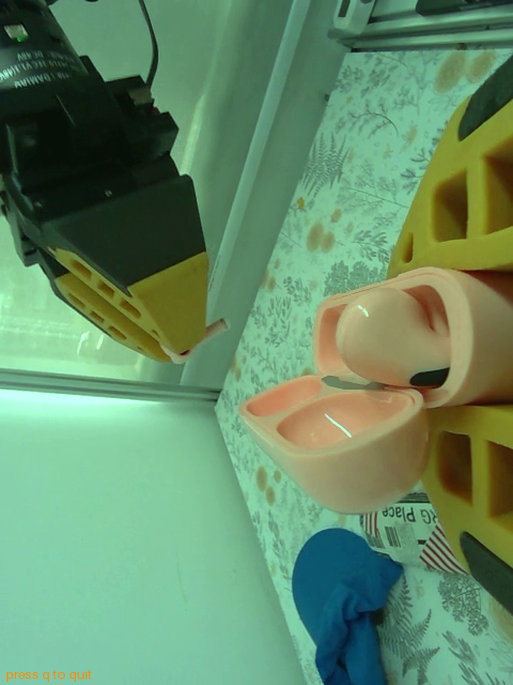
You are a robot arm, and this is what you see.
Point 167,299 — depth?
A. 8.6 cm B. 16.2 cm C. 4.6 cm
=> B
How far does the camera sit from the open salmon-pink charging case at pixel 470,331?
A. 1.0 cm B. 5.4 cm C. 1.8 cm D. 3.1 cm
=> B
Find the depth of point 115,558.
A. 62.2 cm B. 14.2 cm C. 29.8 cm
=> A
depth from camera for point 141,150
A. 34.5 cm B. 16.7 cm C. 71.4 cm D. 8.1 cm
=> B
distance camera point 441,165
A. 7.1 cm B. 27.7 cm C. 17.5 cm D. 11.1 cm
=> A
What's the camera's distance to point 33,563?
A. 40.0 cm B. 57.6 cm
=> B
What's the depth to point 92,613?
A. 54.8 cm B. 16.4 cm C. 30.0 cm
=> A
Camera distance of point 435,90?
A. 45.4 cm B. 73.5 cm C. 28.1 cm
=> A
